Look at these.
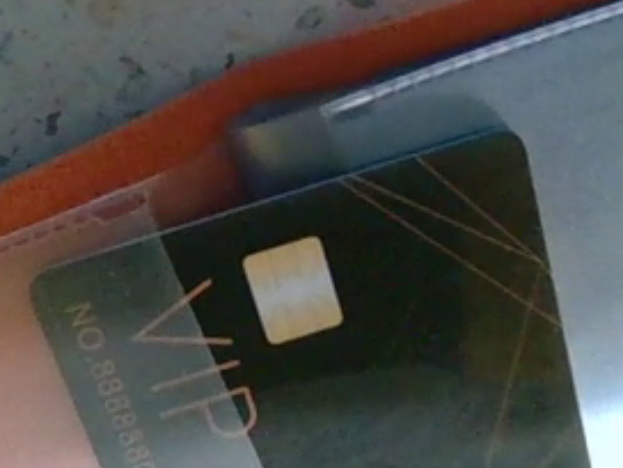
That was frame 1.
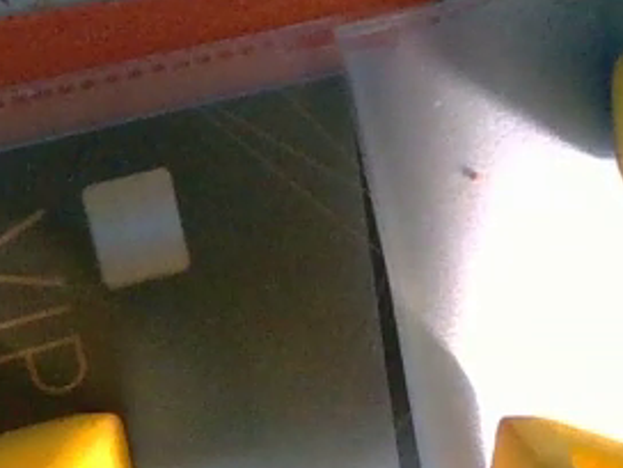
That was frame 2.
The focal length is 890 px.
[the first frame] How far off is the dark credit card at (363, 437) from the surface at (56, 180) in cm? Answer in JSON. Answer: {"answer_cm": 4.5}
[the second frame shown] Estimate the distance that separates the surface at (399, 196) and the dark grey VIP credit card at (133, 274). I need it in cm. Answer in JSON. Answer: {"answer_cm": 2.8}
